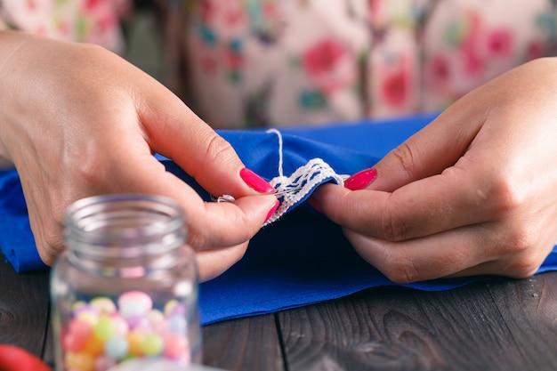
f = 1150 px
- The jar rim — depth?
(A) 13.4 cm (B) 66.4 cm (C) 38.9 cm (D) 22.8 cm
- C
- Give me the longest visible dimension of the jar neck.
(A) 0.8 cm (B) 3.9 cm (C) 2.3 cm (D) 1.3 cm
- B
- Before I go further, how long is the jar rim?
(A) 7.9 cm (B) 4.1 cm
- B
